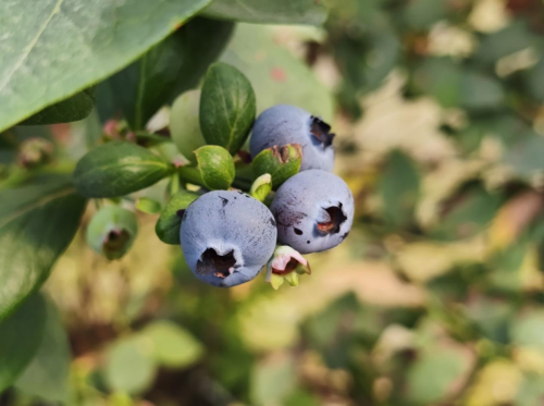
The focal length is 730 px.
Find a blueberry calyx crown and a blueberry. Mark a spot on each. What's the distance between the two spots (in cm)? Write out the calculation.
Blueberry calyx crown: pixel (217, 263), depth ≈ 10.9 cm
Blueberry: pixel (227, 237), depth ≈ 10.6 cm
Difference across the image ≈ 0.4 cm
Depth difference = 10.9 - 10.6 = 0.3 cm
Straight-line distance = √(difference across the image² + depth difference²) = √(0.4² + 0.3²) = 0.5 cm
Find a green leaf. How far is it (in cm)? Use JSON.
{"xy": [169, 69], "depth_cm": 14.5}
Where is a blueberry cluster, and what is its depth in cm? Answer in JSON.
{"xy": [288, 218], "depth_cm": 11.3}
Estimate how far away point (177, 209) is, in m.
0.11
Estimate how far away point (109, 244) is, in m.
0.14
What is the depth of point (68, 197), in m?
0.15
